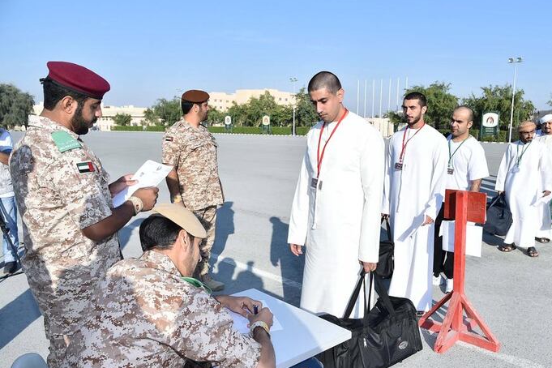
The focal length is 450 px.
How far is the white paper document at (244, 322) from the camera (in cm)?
219.7
